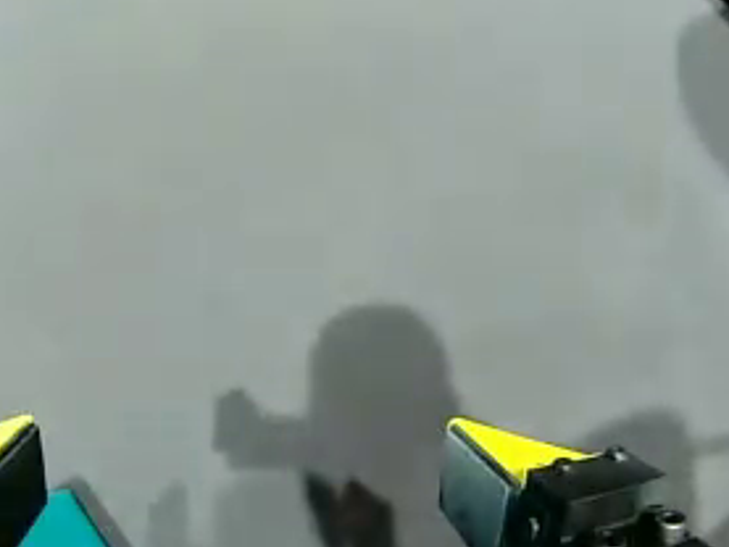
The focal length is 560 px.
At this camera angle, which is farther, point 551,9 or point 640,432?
point 551,9

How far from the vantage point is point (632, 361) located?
0.31 m

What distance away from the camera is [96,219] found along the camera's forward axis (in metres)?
0.31

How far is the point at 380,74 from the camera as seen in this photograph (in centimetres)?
33.7

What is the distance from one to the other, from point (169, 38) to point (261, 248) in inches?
6.48

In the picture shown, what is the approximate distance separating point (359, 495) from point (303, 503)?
29 millimetres

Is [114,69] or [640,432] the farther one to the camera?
[114,69]

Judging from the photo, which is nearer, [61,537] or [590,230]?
[61,537]

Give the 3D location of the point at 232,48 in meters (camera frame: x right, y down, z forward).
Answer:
(-0.083, -0.147, 0.336)

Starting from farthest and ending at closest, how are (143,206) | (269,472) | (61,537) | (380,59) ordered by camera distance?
1. (380,59)
2. (143,206)
3. (269,472)
4. (61,537)

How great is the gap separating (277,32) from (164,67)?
3.11 inches

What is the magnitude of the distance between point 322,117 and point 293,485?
8.41 inches

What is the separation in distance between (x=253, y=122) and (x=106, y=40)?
0.430ft

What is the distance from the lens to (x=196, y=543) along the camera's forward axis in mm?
270

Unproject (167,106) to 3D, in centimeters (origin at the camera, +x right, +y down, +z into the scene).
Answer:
(-12.3, -10.6, 32.5)

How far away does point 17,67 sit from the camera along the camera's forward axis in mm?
326

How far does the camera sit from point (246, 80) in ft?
1.09

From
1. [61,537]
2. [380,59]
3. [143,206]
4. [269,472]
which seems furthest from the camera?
[380,59]

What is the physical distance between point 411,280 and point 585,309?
0.11 m

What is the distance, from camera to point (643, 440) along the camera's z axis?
0.971ft

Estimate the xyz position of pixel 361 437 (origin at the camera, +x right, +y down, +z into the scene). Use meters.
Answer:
(0.000, 0.088, 0.289)

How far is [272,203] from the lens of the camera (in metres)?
0.32

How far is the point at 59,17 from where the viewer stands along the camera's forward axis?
13.28 inches
